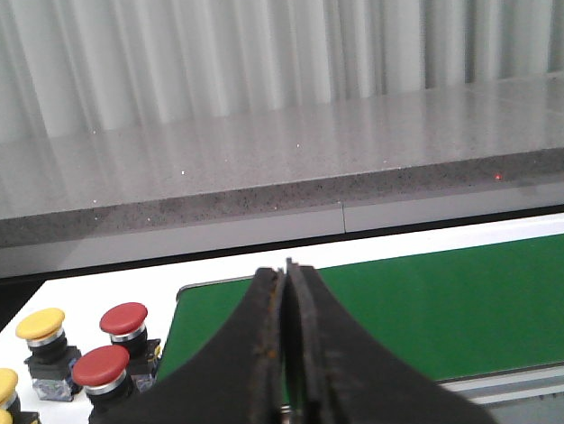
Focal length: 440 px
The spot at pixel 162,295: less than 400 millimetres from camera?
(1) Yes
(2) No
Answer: (2) No
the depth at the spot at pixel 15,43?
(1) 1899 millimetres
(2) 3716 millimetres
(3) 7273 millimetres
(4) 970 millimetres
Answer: (4) 970 millimetres
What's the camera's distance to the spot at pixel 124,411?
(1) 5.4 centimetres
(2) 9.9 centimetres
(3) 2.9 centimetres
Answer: (1) 5.4 centimetres
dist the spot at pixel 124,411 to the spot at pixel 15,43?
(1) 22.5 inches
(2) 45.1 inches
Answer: (2) 45.1 inches
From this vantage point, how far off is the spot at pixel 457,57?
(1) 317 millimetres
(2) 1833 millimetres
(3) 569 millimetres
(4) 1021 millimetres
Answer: (4) 1021 millimetres
